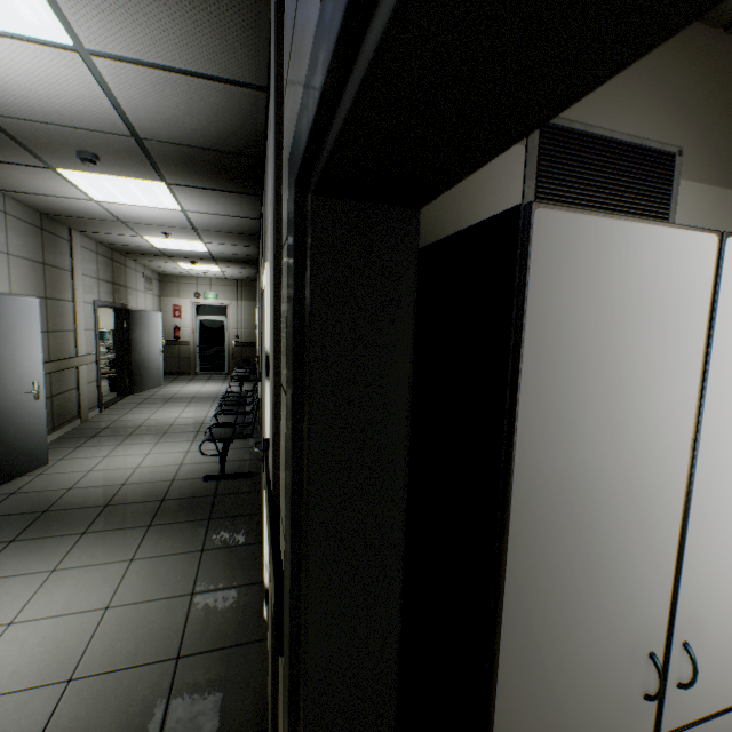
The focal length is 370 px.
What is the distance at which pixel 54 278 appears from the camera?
5559mm

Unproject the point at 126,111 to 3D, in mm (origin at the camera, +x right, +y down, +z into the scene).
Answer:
(-1680, -1784, 2566)

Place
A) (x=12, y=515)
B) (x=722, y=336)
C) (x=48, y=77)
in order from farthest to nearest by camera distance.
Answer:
(x=12, y=515), (x=48, y=77), (x=722, y=336)

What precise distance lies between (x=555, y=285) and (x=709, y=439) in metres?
0.70

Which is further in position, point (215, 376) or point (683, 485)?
point (215, 376)

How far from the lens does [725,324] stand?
0.99 metres

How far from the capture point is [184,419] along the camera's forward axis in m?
6.90

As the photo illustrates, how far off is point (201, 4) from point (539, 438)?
7.59ft

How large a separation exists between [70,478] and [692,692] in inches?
212

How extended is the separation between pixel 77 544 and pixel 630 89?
4638mm

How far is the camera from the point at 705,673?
114cm

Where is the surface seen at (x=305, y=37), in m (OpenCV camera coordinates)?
(-0.12, -0.64, 0.71)

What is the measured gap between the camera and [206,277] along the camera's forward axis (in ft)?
39.7

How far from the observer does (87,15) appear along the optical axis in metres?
1.76

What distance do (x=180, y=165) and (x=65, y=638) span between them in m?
3.69

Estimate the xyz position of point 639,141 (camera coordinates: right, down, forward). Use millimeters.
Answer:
(1240, -1017, 1656)

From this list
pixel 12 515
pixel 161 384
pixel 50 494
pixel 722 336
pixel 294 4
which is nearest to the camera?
pixel 294 4

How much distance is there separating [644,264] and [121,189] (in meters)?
5.01

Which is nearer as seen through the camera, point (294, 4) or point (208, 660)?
point (294, 4)

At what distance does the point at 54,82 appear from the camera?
2.28 meters

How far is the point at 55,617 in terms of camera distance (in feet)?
7.42

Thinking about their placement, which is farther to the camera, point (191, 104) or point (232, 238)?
point (232, 238)

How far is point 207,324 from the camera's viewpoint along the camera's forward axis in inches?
496
